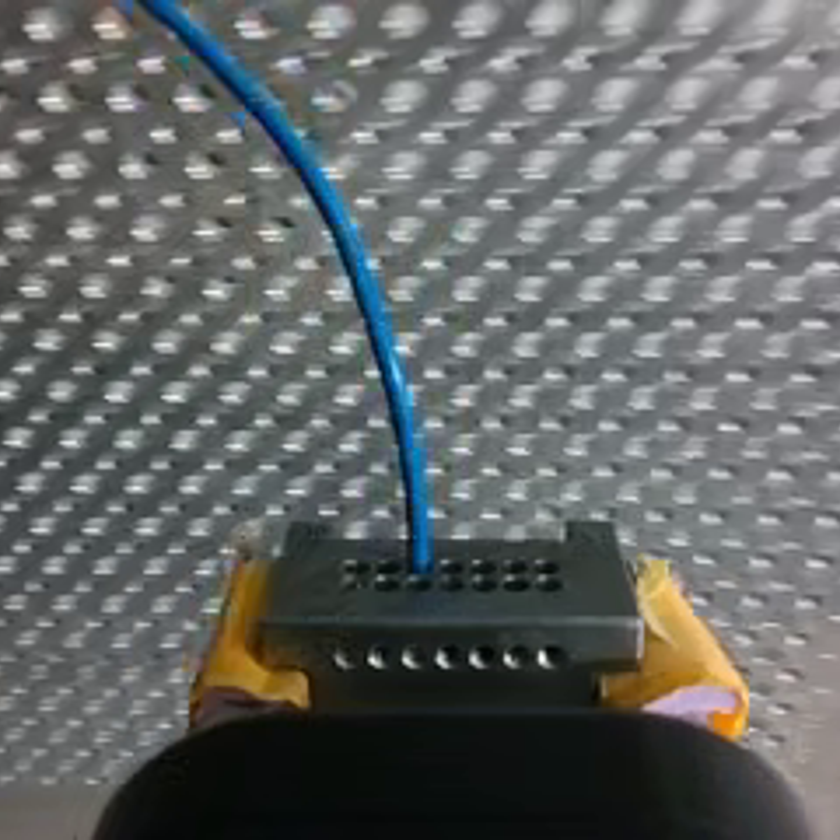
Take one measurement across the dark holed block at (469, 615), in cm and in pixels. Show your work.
Real size: about 4.1 cm
Edge pixels: (263, 618), (634, 613)
Apparent size = sqrt((634 - 263)^2 + (618 - 613)^2) = 371 px
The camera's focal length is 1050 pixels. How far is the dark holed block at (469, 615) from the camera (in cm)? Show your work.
Distance = focal length * real size / apparent size = 1050 * 4.1 / 371 = 11.6 cm
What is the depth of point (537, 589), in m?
0.12
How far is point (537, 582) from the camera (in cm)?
12.1
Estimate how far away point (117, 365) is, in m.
0.36
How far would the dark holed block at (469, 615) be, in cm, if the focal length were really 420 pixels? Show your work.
Distance = focal length * real size / apparent size = 420 * 4.1 / 371 = 4.6 cm
